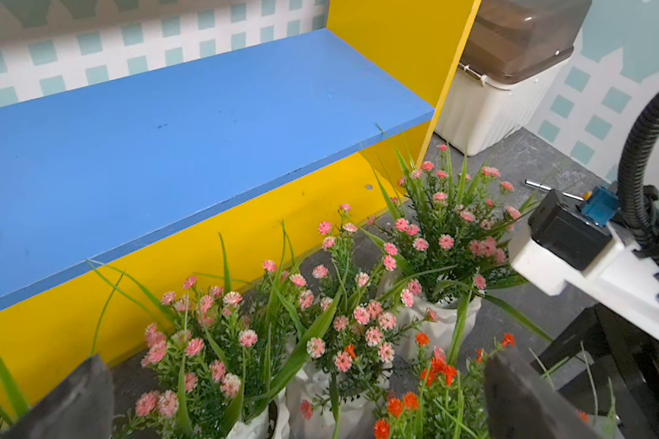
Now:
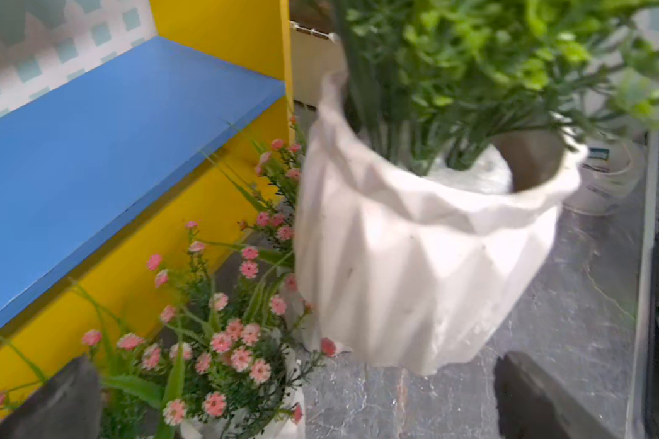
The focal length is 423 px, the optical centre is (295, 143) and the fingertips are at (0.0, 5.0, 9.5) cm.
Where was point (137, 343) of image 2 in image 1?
[301, 284]
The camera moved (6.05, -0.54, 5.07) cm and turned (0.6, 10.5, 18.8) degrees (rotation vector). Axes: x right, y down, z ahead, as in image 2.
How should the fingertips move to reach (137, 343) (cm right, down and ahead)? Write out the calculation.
Match in image 1: (301, 284)
Lens distortion: small
Without the rotation = (301, 284) rotated by (-0.6, -10.5, -18.8) degrees = (271, 293)
Parallax in x = 271 - 137 = 134 px
Pixels from centre = 271 - 295 = -24 px
Depth = (focal length * move right - pixels from centre * move ahead) / parallax = (423 * 6.05 - (-24) * 5.07) / 134 = (2559.15 - (-121.68)) / 134 = 2680.83 / 134 = 20.0 cm
Right of the camera ≈ -7.5 cm
Down from the camera ≈ 8.9 cm
Offset = (right, down, depth) - fingertips = (-7.5, 8.9, 20.0) - (0.0, 5.0, 9.5) = (-7.5, 3.9, 10.5) cm
Between the fingers? no
